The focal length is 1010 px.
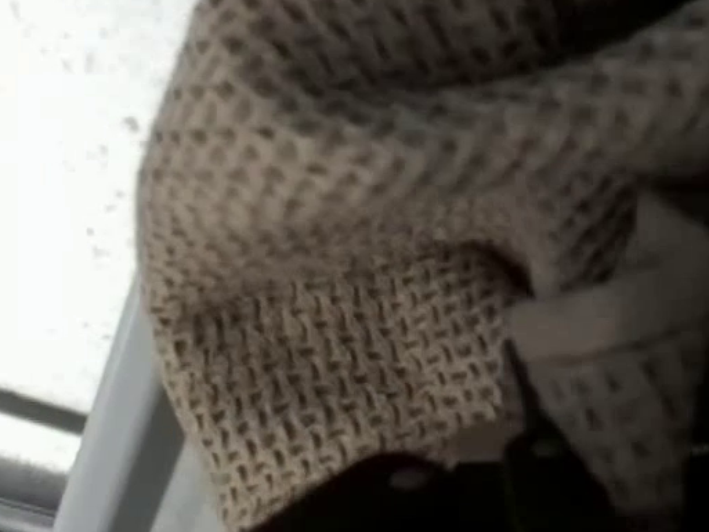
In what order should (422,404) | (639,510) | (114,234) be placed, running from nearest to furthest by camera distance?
(639,510)
(422,404)
(114,234)

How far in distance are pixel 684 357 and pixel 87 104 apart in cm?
12.3

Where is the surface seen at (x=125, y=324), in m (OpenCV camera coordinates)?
(-0.044, 0.011, 0.196)

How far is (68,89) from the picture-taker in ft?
0.638

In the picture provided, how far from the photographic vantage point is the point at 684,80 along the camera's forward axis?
125 mm

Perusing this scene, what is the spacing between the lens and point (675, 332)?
12.7 cm

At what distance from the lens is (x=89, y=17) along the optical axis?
0.614ft

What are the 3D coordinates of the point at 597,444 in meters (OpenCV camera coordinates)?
(0.030, 0.022, 0.125)

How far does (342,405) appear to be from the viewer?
162 mm

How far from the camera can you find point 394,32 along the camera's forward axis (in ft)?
0.451

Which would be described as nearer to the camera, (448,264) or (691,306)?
(691,306)

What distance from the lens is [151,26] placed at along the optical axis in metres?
0.187

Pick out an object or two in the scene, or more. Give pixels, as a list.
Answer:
- brown waffle-weave cloth (373,223)

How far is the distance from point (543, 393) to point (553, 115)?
0.118 feet

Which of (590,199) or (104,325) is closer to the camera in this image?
(590,199)

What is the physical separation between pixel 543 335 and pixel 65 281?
0.393 ft

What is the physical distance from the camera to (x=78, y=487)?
21.8 cm

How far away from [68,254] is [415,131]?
0.347 ft
